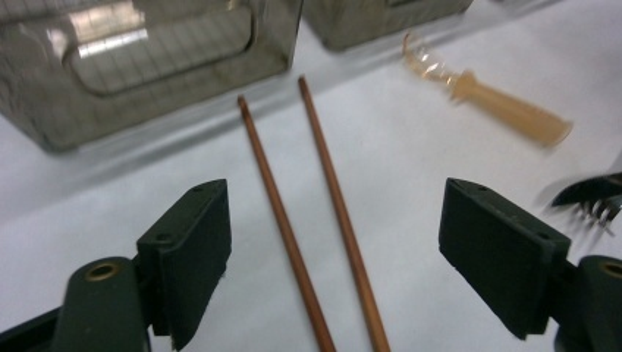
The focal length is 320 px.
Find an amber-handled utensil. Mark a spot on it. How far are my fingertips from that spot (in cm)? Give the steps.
Where the fingertips would meet: at (337, 197), depth: about 11.4 cm
Amber-handled utensil: at (536, 122), depth: about 21.7 cm
Forward = object depth - fingertip depth = 21.7 - 11.4 = 10.3 cm
Right of the fingertips: about 14.5 cm
Down from the fingertips: about -4.4 cm
Straight-line distance = sqrt(forward^2 + right^2 + down^2) = sqrt(10.3^2 + 14.5^2 + (-4.4)^2) = 18.3 cm
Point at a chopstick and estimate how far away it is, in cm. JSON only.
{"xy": [357, 266], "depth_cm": 16.2}
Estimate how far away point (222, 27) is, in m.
0.153
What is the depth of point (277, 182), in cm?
17.8
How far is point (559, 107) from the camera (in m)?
0.247
